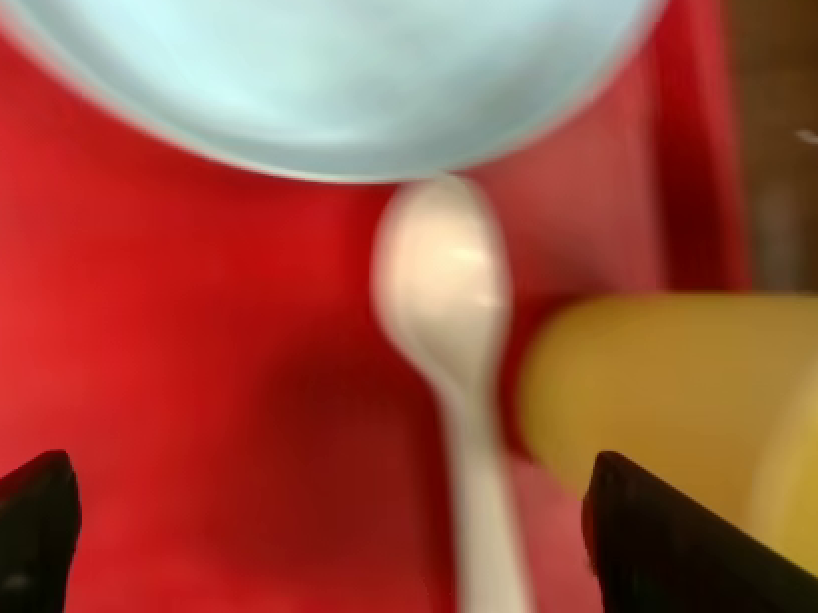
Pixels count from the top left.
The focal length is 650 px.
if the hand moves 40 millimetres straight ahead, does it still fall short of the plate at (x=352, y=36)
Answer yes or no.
yes
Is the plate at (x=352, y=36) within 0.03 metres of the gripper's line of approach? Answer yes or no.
no
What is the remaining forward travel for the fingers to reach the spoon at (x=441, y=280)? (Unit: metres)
0.074 metres
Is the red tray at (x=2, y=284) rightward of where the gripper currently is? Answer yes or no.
no
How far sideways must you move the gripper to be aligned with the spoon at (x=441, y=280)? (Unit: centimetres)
2.7 centimetres to the right
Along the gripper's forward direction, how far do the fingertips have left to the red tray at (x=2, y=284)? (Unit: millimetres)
54 millimetres
